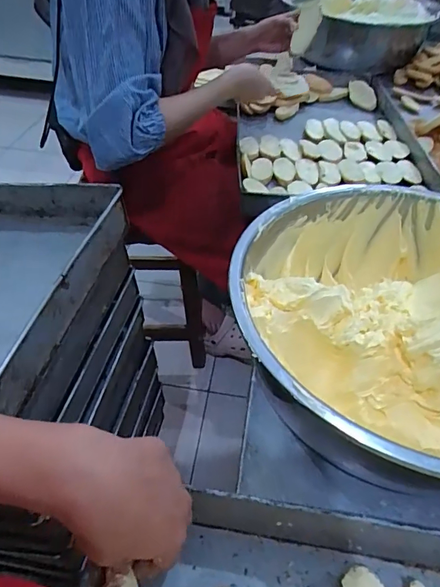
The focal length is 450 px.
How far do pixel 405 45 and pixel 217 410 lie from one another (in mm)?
1161

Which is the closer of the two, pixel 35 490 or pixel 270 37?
pixel 35 490

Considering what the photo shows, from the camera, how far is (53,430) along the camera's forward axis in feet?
0.924

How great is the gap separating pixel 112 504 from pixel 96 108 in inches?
23.75

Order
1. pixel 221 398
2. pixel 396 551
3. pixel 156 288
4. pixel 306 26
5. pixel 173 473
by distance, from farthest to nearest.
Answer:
pixel 156 288, pixel 221 398, pixel 306 26, pixel 396 551, pixel 173 473

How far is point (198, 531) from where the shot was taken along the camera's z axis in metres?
0.397

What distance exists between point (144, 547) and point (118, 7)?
72.1cm

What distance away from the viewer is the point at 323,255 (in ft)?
2.035

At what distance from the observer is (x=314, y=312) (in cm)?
46.2

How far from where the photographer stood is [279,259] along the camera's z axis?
1.867 ft

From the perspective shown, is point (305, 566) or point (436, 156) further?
point (436, 156)

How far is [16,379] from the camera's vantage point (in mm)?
400

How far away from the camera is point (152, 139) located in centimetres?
71.8

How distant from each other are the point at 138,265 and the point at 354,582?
1175 mm

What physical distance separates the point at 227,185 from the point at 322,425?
1.816 ft

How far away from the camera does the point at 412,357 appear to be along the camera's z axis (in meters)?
0.446

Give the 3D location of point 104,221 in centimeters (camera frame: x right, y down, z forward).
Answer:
(-14.2, -8.9, 55.0)

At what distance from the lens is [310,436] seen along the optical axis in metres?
0.460

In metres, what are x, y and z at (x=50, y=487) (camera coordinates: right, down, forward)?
(-0.096, 0.110, 0.254)

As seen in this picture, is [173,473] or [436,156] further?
[436,156]

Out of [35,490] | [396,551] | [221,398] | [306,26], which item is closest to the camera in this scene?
[35,490]

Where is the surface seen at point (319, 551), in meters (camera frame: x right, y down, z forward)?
(0.087, 0.227, 0.393)

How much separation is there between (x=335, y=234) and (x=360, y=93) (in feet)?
2.363
